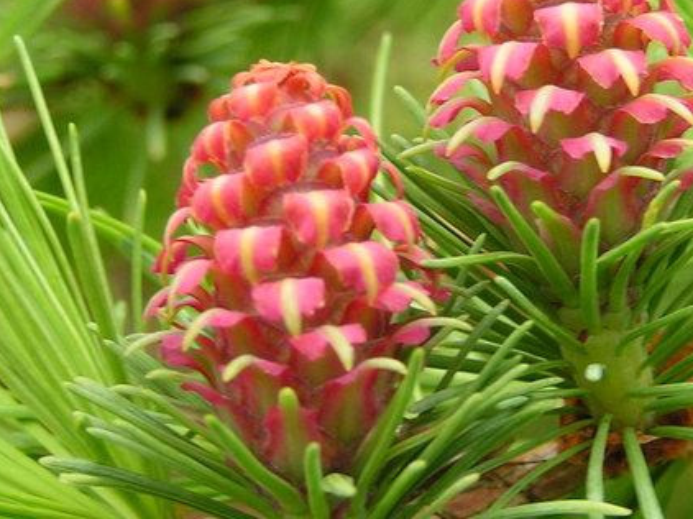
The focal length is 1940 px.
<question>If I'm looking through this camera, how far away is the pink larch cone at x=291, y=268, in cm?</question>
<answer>8.9</answer>
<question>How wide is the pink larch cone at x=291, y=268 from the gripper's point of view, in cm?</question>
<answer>1.3</answer>
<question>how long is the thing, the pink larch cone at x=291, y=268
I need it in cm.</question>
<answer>1.9</answer>
